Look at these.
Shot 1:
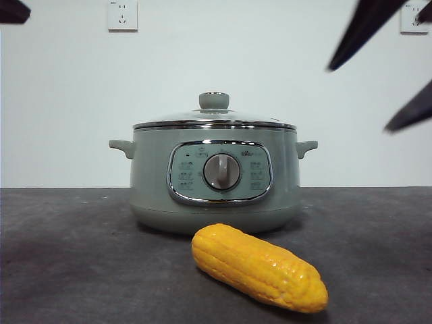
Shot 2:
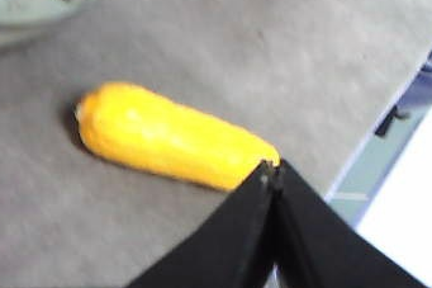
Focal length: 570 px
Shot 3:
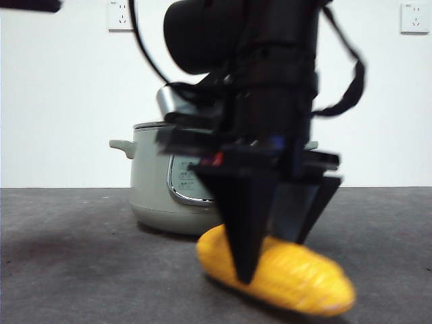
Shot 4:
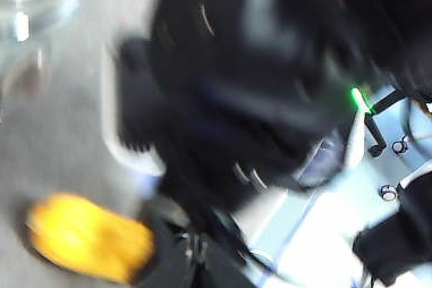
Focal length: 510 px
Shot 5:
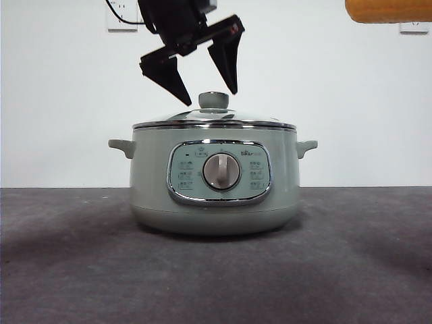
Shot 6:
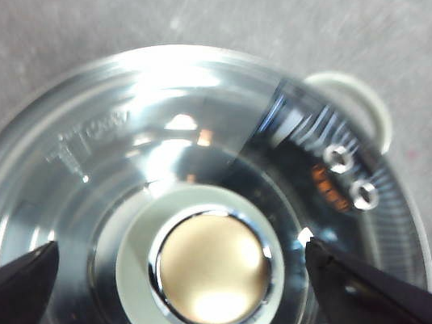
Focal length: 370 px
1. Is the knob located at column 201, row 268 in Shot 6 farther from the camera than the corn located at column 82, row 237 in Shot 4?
Nope.
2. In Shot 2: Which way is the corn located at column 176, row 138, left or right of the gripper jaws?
Left.
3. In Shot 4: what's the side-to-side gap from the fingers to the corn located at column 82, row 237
Left 7 cm.
